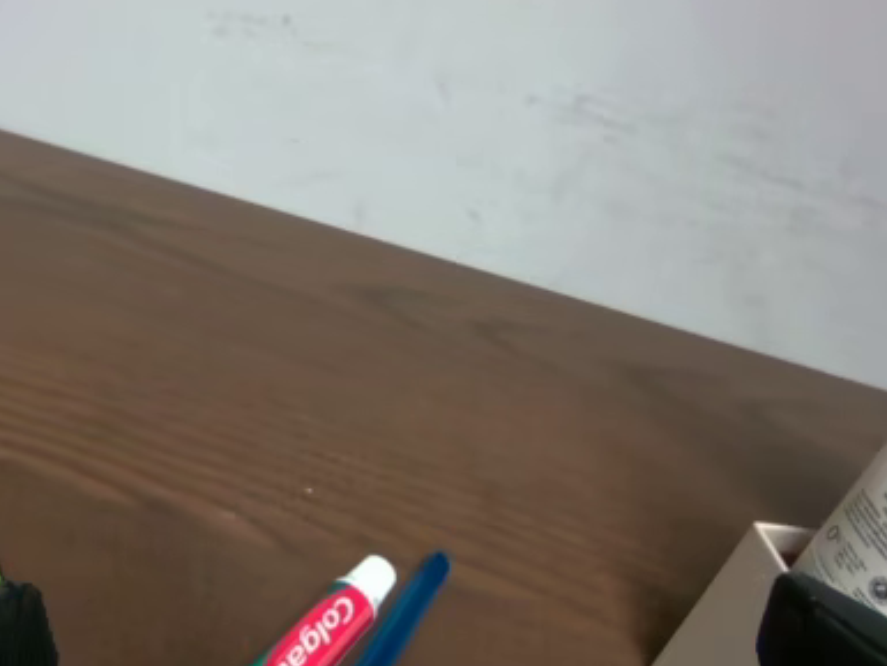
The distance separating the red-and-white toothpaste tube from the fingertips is 18 cm.
